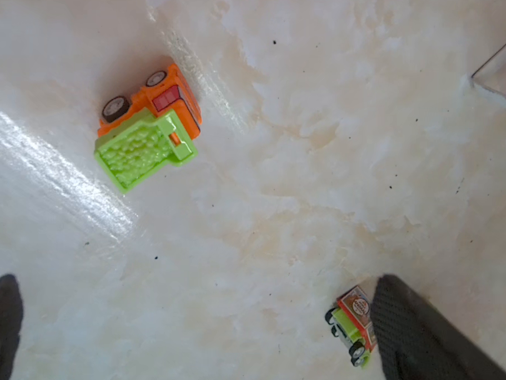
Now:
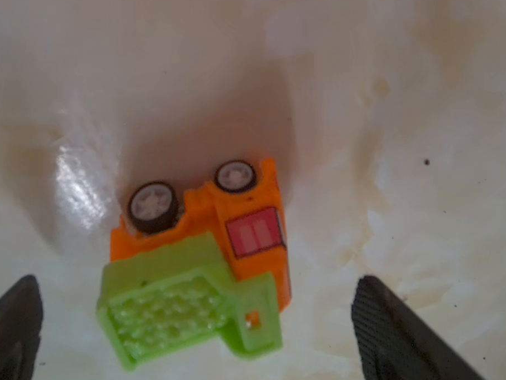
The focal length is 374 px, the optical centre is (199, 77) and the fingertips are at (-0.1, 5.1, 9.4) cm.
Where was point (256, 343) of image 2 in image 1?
[183, 154]
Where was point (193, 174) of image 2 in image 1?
[135, 87]
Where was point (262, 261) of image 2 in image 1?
[170, 107]
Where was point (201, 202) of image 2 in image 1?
[139, 96]
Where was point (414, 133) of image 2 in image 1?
[257, 27]
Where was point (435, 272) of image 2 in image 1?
[321, 115]
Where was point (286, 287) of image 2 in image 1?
[191, 123]
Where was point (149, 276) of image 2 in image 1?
[116, 133]
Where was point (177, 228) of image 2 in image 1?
[128, 112]
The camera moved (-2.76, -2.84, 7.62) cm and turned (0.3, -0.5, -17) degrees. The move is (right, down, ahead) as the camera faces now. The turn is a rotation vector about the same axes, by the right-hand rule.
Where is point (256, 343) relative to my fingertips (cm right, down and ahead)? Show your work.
Same point in image 1: (183, 154)
Lens distortion: small
Corrected for the turn = (183, 154) rotated by (-0.3, 0.5, 17) degrees = (164, 148)
Disparity in y = 148 − 343 = -195 px
Pixels from centre = 148 − 77 = 71 px
Depth = (focal length × move down − pixels from centre × move ahead) ÷ disparity = (374 × (-2.84) − 71 × 7.62) ÷ (-195) = (-1062.16 − 541.02) ÷ (-195) = -1603.18 ÷ (-195) = 8.2 cm
Right of the camera ≈ 1.3 cm
Down from the camera ≈ 5.5 cm
From the fingertips = (right, down, depth) − fingertips = (1.3, 5.5, 8.2) − (-0.1, 5.1, 9.4) = (1.4, 0.4, -1.2) cm
If I closed now, would that point be between the fingertips? yes
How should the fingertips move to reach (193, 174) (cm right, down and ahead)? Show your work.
Same point in image 1: (135, 87)
Lens distortion: small
Corrected for the turn = (135, 87) rotated by (-0.3, 0.5, 17) degrees = (138, 70)
Disparity in y = 70 − 174 = -104 px
Pixels from centre = 70 − 77 = -7 px
Depth = (focal length × move down − pixels from centre × move ahead) ÷ disparity = (374 × (-2.84) − (-7) × 7.62) ÷ (-104) = (-1062.16 − (-53.34)) ÷ (-104) = -1008.82 ÷ (-104) = 9.7 cm
Right of the camera = (x − centre x) × depth ÷ focal length = (193 − 199) × 9.7 ÷ 374 = -0.2 cm
Down from the camera = (y − centre y) × depth ÷ focal length = (174 − 77) × 9.7 ÷ 374 = 2.5 cm
From the fingertips = (right, down, depth) − fingertips = (-0.2, 2.5, 9.7) − (-0.1, 5.1, 9.4) = (-0.1, -2.6, 0.3) cm
If I closed now, would that point be between the fingertips? no
